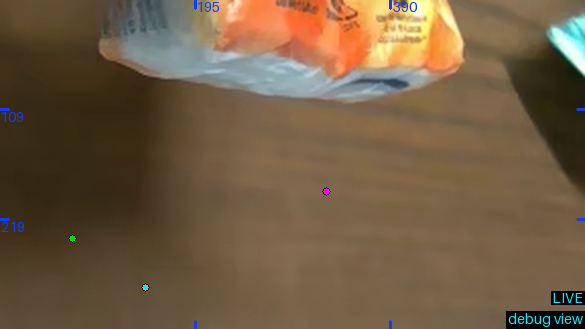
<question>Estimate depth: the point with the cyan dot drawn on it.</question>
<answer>The point with the cyan dot drawn on it sits about 8.3in away.</answer>
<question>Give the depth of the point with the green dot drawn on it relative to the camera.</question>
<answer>It's about 7.9in away.</answer>
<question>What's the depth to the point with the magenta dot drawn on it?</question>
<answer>8.7in, roughly.</answer>
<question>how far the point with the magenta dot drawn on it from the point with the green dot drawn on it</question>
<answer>Roughly 3.2in.</answer>
